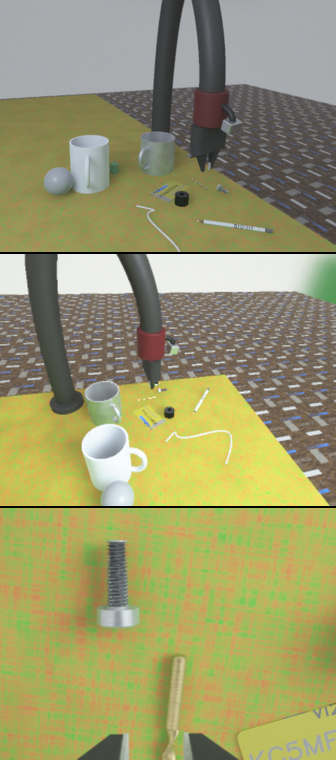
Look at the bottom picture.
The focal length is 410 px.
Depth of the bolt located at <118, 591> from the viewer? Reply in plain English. 14.3 centimetres, roughly.
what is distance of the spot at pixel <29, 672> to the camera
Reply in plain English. The spot at pixel <29, 672> sits about 16.0 centimetres away.
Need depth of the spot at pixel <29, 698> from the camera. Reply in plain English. 16.2 centimetres from the camera.
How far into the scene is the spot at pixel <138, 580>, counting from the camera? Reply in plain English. Roughly 15.2 centimetres.
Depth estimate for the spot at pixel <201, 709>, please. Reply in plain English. Estimated at 16.4 centimetres.
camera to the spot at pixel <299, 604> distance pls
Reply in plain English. 15.5 centimetres or so.
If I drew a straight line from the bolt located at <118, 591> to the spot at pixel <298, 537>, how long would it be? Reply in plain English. Approximately 6.8 centimetres.
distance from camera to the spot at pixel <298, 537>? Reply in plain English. That's 14.9 centimetres.
